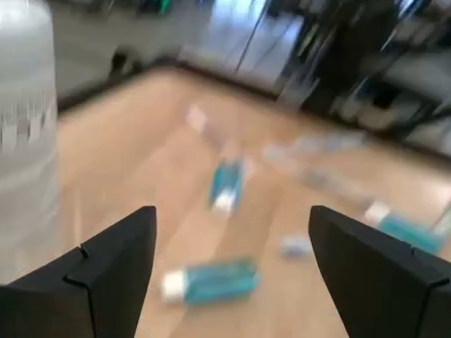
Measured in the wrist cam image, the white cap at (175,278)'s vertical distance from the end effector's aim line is 139 mm down.
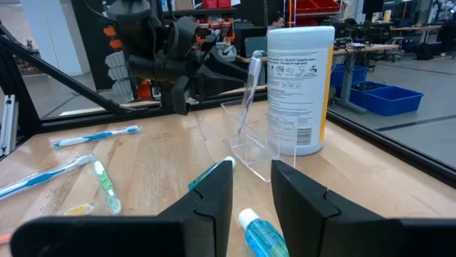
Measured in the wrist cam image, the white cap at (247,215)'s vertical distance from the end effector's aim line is 136 mm down.
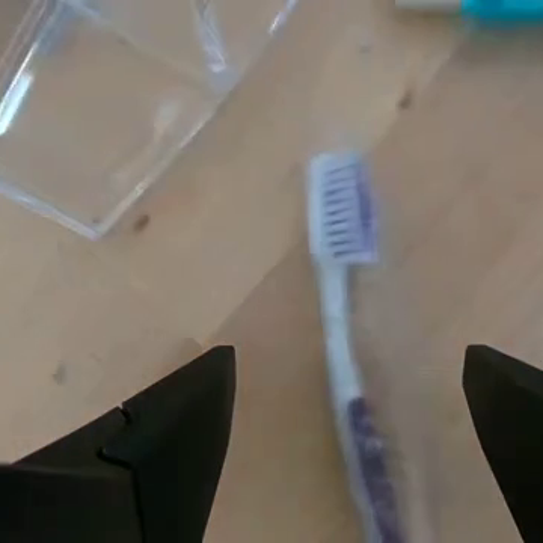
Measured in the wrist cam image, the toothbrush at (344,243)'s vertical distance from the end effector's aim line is 19 mm up.
